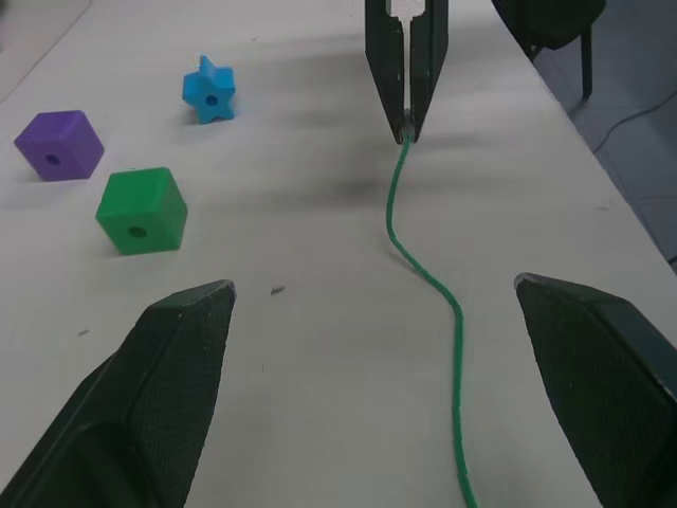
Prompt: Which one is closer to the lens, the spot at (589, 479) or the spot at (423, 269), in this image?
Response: The spot at (589, 479).

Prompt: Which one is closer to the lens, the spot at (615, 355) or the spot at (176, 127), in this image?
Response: The spot at (615, 355).

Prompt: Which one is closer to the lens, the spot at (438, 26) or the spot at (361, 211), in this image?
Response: The spot at (438, 26).

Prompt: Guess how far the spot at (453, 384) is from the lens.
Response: 14.9 cm.

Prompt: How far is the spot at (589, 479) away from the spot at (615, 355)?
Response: 2.5 cm.

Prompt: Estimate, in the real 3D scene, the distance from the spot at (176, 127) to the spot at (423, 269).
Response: 19.1 cm.

